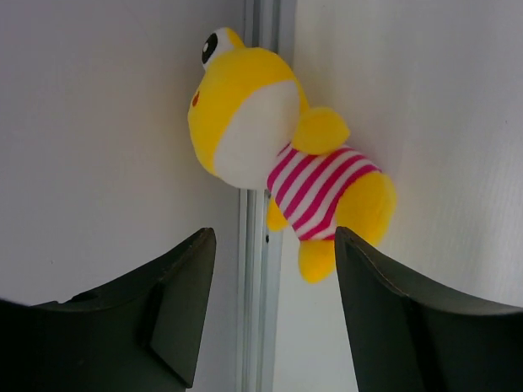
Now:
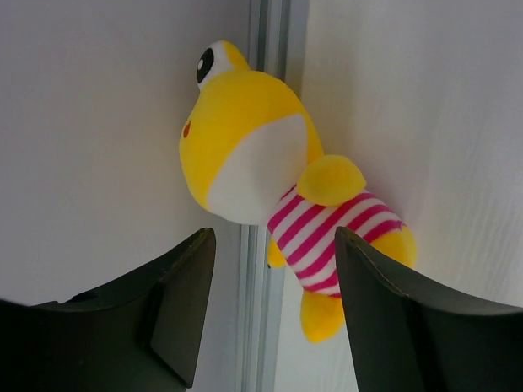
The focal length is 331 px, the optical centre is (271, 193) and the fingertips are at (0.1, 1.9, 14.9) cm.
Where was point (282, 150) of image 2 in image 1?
[278, 109]
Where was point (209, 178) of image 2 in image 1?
[215, 140]
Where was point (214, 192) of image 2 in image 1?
[220, 154]
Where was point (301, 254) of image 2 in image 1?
[296, 202]
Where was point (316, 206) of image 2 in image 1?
[309, 156]
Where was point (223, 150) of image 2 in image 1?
[227, 112]
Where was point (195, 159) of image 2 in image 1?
[202, 125]
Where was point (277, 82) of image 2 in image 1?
[271, 54]
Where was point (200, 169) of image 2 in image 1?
[207, 132]
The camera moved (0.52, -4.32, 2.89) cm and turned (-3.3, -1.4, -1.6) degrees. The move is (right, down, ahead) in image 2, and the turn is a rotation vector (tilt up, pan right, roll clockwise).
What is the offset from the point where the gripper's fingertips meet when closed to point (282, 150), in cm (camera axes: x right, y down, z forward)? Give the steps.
Same point in image 1: (278, 109)
Lens distortion: small
With the camera's turn undone = (278, 109) rotated by (3.3, 1.4, 1.6) degrees = (289, 89)
Disparity in y = 89 - 150 = -61 px
Pixels from centre = 89 - 193 = -104 px
Depth = (focal length * move down - pixels from centre * move ahead) / disparity = (331 * (-4.32) - (-104) * 2.89) / (-61) = (-1429.92 - (-300.56)) / (-61) = -1129.36 / (-61) = 18.5 cm
Right of the camera = (x - centre x) * depth / focal length = (282 - 271) * 18.5 / 331 = 0.6 cm
Down from the camera = (y - centre y) * depth / focal length = (150 - 193) * 18.5 / 331 = -2.4 cm
Offset = (right, down, depth) - fingertips = (0.6, -2.4, 18.5) - (0.1, 1.9, 14.9) = (0.5, -4.3, 3.6) cm
Between the fingers? no
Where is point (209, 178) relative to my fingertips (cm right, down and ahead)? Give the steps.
Same point in image 1: (215, 140)
Lens distortion: small
With the camera's turn undone = (215, 140) rotated by (3.3, 1.4, 1.6) degrees = (224, 119)
Disparity in y = 119 - 178 = -59 px
Pixels from centre = 119 - 193 = -74 px
Depth = (focal length * move down - pixels from centre * move ahead) / disparity = (331 * (-4.32) - (-74) * 2.89) / (-59) = (-1429.92 - (-213.86)) / (-59) = -1216.06 / (-59) = 20.6 cm
Right of the camera = (x - centre x) * depth / focal length = (209 - 271) * 20.6 / 331 = -3.9 cm
Down from the camera = (y - centre y) * depth / focal length = (178 - 193) * 20.6 / 331 = -0.9 cm
Offset = (right, down, depth) - fingertips = (-3.9, -0.9, 20.6) - (0.1, 1.9, 14.9) = (-4.0, -2.8, 5.7) cm
Between the fingers? no
